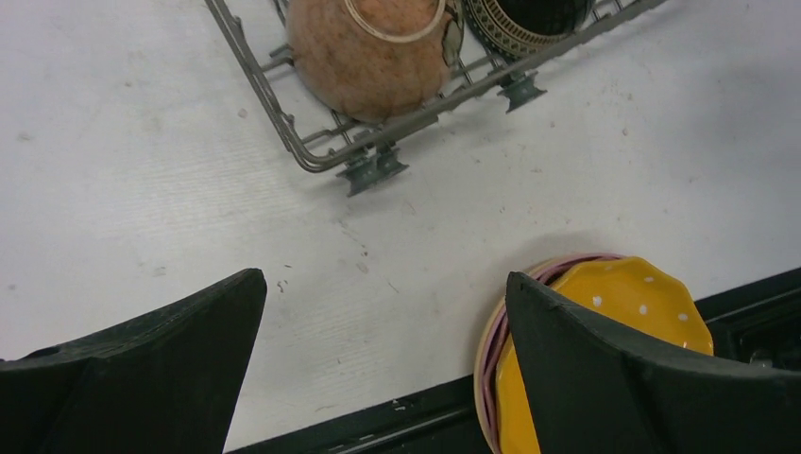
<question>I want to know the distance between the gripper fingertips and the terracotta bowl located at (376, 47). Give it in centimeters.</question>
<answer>Around 16.2 centimeters</answer>
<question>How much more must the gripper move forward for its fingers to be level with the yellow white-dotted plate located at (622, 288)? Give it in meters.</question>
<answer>Around 0.086 meters</answer>
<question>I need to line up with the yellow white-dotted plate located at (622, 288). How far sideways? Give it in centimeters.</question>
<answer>Right: 17.8 centimeters</answer>
